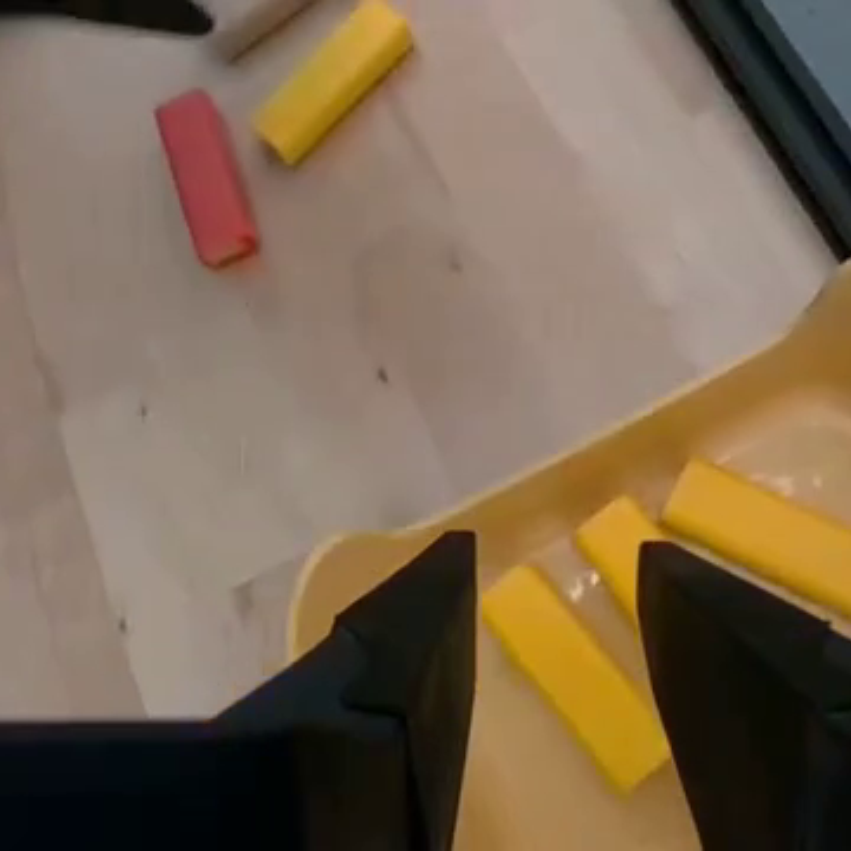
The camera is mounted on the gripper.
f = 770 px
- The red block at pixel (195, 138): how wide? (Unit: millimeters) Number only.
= 25
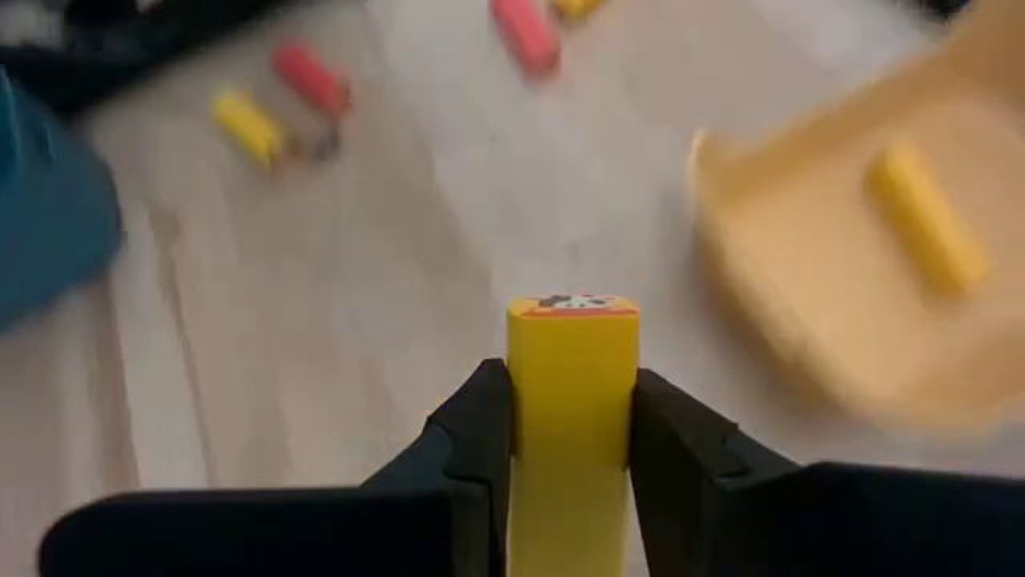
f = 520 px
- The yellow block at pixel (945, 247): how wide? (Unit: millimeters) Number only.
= 28
